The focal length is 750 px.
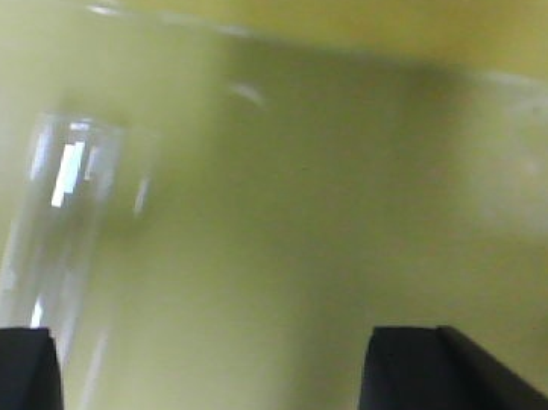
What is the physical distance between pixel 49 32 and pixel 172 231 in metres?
0.056

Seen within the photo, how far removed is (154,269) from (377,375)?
0.254ft

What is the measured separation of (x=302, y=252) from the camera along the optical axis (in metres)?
0.162

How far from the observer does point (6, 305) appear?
17.9cm

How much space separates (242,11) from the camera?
154 mm

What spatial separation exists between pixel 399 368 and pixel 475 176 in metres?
0.061

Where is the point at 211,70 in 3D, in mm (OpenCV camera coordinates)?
(-14, -30, 165)

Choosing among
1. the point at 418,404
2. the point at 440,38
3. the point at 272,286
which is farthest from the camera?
the point at 272,286

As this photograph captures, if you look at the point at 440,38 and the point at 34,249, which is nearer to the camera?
the point at 440,38

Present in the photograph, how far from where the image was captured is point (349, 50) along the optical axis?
0.157m

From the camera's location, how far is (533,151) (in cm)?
14.8

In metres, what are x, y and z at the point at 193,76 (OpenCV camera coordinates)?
(-0.018, -0.029, 0.166)

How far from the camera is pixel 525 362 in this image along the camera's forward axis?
0.152 meters

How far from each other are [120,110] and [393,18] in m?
0.065

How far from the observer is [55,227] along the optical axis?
17.7 centimetres

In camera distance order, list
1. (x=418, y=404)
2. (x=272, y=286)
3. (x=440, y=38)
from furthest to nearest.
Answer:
1. (x=272, y=286)
2. (x=440, y=38)
3. (x=418, y=404)

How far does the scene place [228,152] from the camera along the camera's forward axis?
16.5 cm

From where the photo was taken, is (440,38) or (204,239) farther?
(204,239)

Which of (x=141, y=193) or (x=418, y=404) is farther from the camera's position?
(x=141, y=193)

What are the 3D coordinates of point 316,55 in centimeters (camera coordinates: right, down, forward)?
(0.9, -3.2, 15.9)

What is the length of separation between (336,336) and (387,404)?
6.1 centimetres

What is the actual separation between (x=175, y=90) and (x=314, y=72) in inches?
1.25

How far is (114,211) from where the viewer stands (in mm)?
172
